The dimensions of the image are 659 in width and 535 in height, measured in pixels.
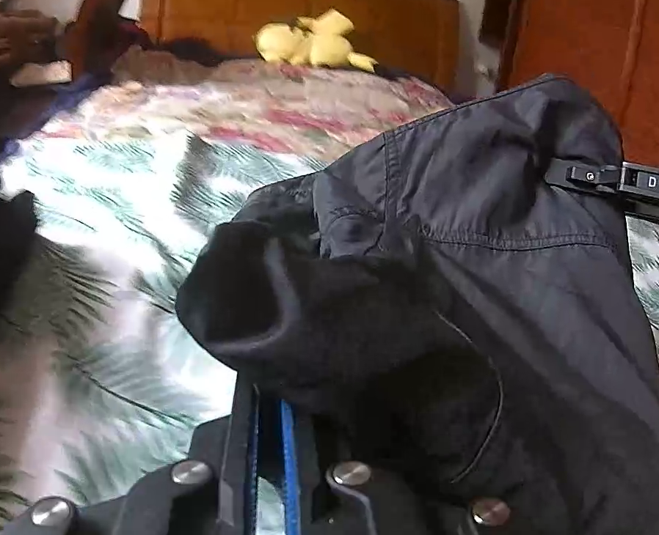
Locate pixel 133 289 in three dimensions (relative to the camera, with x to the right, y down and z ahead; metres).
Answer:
(-0.157, 0.018, 0.338)

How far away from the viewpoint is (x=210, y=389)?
274 mm

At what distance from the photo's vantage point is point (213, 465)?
0.078 meters

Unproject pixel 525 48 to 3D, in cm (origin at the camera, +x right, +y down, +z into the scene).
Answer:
(85.8, -91.1, 161.7)

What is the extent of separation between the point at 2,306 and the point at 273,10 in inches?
73.79

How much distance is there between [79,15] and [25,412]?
1247 millimetres

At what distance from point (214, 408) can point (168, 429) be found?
1.32 inches

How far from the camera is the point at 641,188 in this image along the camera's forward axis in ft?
0.717

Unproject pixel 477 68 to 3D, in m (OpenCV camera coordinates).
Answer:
(0.817, -1.048, 2.156)

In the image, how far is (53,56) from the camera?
1.490 m

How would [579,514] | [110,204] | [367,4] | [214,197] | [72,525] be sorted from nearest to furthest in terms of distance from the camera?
[72,525] → [579,514] → [110,204] → [214,197] → [367,4]

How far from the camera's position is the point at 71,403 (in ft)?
0.745

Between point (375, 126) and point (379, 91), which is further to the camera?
point (379, 91)

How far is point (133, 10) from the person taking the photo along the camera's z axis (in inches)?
65.09

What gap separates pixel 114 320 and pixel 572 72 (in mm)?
1670

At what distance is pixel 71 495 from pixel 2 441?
60 millimetres

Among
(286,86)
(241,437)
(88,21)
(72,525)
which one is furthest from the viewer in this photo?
(286,86)

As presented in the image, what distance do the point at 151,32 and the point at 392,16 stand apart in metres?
1.099

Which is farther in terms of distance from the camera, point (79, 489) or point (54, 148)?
point (54, 148)

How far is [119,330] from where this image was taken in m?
0.296

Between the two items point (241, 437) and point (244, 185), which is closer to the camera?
point (241, 437)

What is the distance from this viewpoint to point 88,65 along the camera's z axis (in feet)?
3.702

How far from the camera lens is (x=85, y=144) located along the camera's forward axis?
67.7 cm
